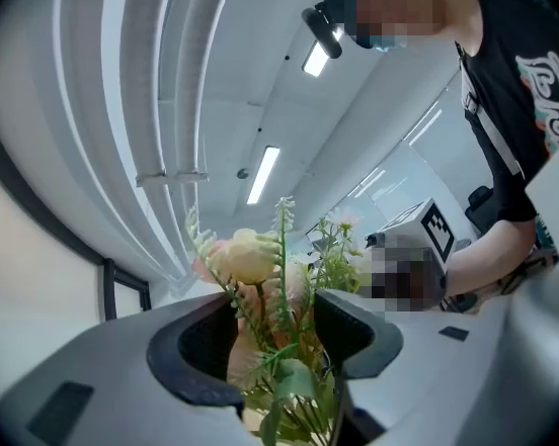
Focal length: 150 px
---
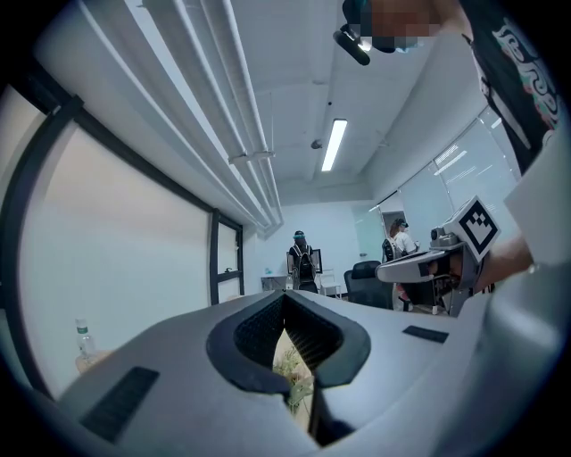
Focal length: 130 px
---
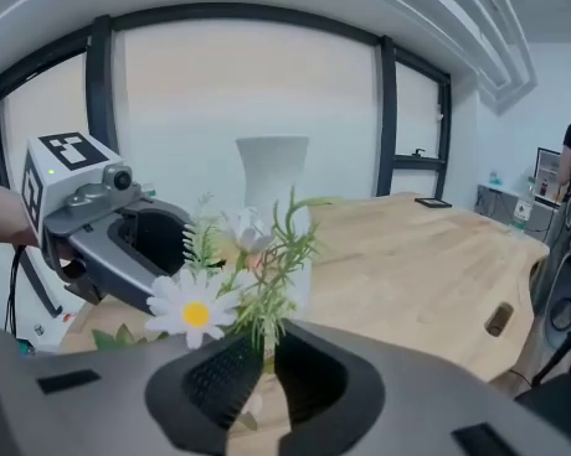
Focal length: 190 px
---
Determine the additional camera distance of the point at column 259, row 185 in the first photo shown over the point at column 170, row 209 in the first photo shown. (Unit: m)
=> ~1.44 metres
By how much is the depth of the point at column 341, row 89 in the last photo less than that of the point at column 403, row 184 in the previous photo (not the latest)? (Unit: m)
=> 1.27 metres
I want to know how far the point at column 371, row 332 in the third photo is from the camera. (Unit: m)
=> ~0.23 metres
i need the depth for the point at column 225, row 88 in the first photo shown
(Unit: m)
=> ~1.34 metres
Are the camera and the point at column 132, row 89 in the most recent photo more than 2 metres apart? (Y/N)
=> N
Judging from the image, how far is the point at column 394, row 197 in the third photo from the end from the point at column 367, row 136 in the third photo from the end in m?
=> ~1.15 metres
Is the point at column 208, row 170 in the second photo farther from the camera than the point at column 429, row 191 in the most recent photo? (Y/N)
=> N
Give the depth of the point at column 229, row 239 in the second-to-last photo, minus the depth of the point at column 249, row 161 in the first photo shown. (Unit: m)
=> -0.40 metres
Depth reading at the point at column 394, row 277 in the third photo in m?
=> ~0.33 metres
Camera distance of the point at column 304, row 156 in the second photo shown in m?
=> ~2.85 metres
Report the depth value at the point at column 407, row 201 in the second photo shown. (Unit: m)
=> ~2.25 metres
